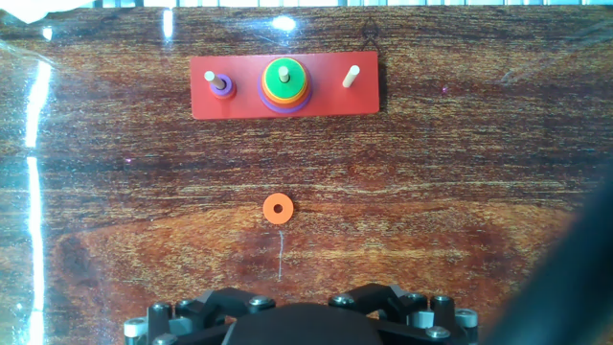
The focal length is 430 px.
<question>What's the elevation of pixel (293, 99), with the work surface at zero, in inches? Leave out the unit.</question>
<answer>1.5</answer>
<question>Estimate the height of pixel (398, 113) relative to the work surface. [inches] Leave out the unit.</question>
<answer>0.0</answer>
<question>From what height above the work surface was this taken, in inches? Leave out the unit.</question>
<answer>16.3</answer>
